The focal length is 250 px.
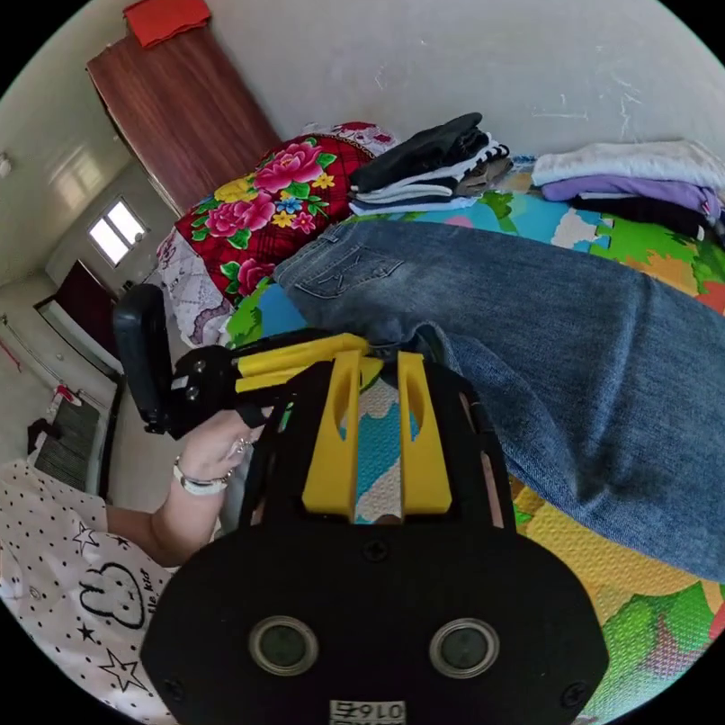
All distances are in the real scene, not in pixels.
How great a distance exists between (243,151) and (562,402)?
5.965 ft

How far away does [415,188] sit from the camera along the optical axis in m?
0.55

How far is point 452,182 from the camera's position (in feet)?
1.64

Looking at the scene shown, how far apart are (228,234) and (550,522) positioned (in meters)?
0.99

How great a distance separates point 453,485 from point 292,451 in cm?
4.8

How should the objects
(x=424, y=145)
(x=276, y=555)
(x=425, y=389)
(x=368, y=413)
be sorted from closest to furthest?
(x=276, y=555)
(x=425, y=389)
(x=368, y=413)
(x=424, y=145)

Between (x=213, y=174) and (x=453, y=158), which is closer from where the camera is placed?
(x=453, y=158)

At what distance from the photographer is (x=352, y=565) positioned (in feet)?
0.14

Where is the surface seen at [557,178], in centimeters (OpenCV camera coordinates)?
(42.8, -40.9, 36.3)

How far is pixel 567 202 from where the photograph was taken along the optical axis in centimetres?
39.0

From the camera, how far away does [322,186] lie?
0.76 meters

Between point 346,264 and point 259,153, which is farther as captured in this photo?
point 259,153

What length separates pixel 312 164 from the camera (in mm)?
770

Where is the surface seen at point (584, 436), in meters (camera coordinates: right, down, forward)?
(0.197, 0.068, 0.167)

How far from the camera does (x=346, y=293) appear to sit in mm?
437

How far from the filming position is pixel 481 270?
352 mm

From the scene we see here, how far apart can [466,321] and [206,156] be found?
5.473 feet

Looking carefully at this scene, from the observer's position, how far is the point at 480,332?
0.29 m

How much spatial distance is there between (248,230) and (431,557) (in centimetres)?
89.3

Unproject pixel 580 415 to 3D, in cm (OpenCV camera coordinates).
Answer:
(20.2, 5.1, 17.9)

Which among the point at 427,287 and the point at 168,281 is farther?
the point at 168,281

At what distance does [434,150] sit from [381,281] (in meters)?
0.40

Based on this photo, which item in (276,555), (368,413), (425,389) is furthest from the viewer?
(368,413)
